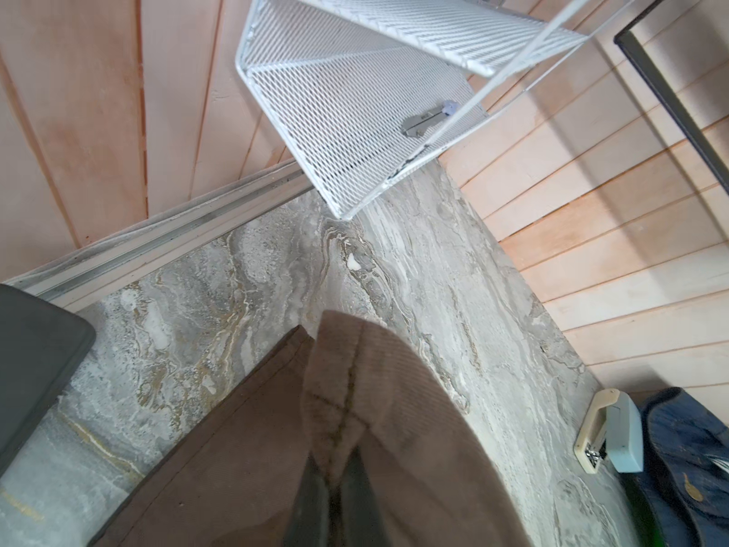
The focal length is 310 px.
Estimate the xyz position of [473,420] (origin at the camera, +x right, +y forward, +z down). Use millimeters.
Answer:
(134, 396, 174)

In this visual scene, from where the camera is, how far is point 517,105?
49.8 cm

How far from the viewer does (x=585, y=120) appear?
0.47m

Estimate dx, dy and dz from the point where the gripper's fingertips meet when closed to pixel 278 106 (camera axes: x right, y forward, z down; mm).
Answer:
(-49, 117, -161)

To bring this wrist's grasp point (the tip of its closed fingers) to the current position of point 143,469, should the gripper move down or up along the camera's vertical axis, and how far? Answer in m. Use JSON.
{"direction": "down", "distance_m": 0.079}

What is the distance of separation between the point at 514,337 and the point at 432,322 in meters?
0.17

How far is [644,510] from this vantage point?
53.0 centimetres

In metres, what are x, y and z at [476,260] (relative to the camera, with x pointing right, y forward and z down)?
(0.181, 0.526, -0.017)

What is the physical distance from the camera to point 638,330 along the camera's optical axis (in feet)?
1.82

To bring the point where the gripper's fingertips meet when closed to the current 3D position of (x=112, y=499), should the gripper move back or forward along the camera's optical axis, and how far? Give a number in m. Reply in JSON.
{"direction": "forward", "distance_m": 0.095}

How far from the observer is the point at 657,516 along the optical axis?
455 millimetres

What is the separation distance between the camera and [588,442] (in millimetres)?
494

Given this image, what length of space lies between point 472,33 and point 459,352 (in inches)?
13.37

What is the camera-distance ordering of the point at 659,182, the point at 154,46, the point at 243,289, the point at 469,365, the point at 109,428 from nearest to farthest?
the point at 154,46 → the point at 109,428 → the point at 243,289 → the point at 469,365 → the point at 659,182

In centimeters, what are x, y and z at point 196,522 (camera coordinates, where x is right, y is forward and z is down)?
(-12.0, 20.2, 16.6)

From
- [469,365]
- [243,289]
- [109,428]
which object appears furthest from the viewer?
[469,365]

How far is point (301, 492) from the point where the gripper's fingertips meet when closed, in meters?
0.02

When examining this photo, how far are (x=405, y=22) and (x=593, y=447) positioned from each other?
1.905 feet

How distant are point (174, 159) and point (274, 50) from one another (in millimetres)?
133

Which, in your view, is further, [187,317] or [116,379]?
[187,317]

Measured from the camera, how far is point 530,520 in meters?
0.39

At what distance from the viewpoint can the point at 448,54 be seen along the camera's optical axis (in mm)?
134

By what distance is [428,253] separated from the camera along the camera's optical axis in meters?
0.47

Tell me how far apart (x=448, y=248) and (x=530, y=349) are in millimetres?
203

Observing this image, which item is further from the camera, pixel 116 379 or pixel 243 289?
pixel 243 289

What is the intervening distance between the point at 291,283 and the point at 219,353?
98 mm

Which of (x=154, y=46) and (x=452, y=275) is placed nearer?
(x=154, y=46)
